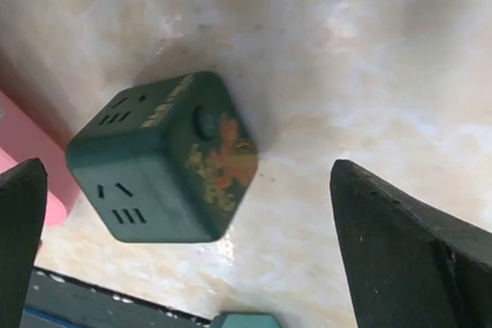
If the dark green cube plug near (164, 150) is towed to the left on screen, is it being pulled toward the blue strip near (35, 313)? Yes.
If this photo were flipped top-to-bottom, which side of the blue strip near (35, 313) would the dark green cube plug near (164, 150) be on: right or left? Right.
